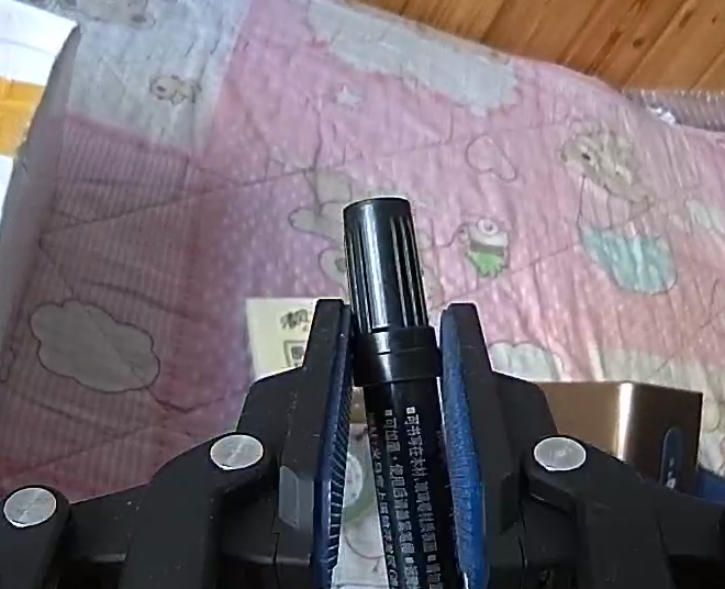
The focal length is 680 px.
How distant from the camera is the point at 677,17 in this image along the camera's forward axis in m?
0.632

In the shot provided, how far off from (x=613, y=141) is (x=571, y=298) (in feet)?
0.816

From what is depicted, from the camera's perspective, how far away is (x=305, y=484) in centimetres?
8.2

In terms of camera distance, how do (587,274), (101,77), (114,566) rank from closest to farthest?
(114,566)
(101,77)
(587,274)

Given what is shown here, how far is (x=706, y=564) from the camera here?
0.070 metres

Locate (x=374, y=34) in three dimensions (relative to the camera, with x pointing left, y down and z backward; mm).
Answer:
(-10, -233, -580)

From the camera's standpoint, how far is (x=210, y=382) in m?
0.341

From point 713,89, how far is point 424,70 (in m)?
0.400

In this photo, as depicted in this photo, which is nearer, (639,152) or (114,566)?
(114,566)

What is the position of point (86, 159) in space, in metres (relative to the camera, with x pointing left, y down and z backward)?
(0.167, -0.075, -0.381)

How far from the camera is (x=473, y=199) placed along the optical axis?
0.504 meters

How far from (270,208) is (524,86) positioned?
34.1 cm

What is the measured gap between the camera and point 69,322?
32.5cm

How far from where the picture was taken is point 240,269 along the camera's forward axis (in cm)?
38.6

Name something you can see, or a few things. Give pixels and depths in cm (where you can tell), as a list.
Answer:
- black marker (411, 501): 11.2 cm
- white cardboard box (19, 210)

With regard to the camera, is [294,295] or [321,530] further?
[294,295]

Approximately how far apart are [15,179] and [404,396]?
0.588ft

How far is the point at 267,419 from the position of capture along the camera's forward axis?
97 mm
